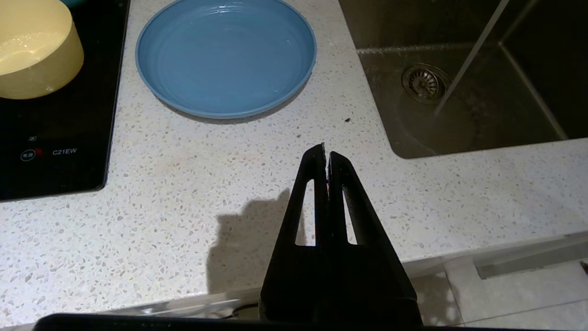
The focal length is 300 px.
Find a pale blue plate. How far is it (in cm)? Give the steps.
Location: (225, 55)
Endpoints: (135, 59), (315, 59)
Size in pixels = 315 - 135 = 180 px
Real size ≈ 19.7 cm
Distance = focal length · real size / size in pixels = 300 · 19.7 / 180 = 32.8 cm
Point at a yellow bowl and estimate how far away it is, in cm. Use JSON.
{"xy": [34, 50], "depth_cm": 34.5}
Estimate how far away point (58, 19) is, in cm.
32.8
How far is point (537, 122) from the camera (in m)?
0.646
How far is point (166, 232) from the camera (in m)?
0.269
